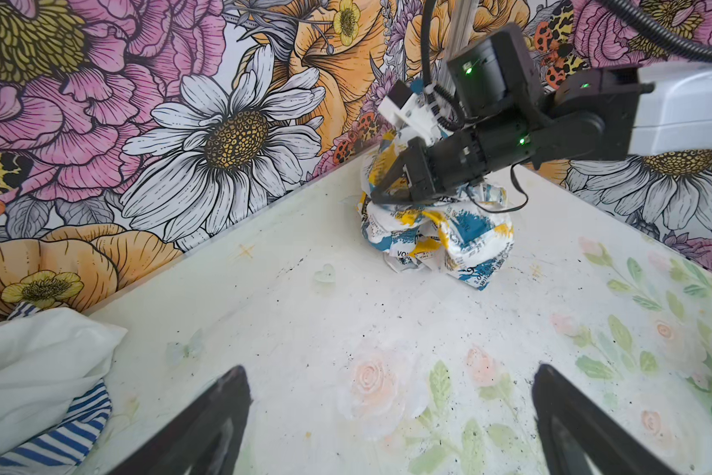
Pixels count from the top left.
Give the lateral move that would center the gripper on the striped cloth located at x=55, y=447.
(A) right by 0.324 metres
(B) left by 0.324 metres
(B)

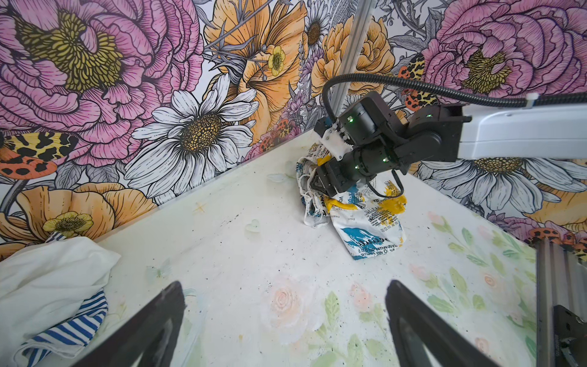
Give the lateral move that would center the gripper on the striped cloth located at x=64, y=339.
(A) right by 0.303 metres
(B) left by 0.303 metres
(B)

